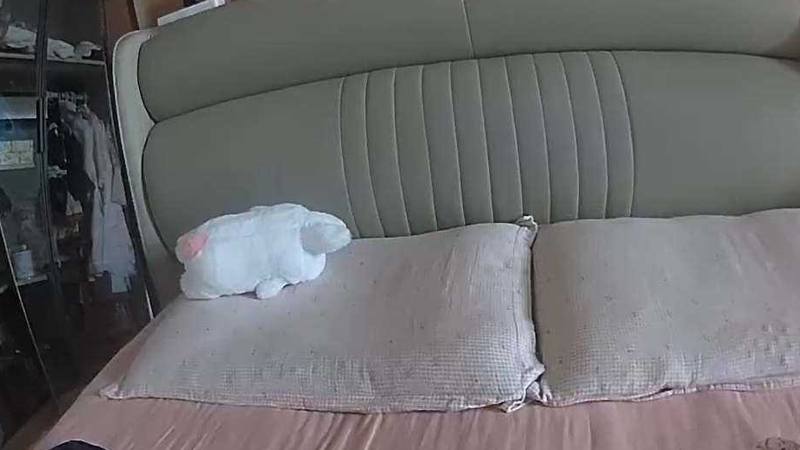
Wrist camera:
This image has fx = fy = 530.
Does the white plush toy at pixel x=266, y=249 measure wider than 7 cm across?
Yes
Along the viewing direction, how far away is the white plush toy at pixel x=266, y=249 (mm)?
912 mm
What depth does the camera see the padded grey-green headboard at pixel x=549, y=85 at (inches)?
33.3 in
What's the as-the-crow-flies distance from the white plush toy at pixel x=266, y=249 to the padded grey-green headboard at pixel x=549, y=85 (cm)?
58.5 cm
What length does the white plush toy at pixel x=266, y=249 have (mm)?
301 mm
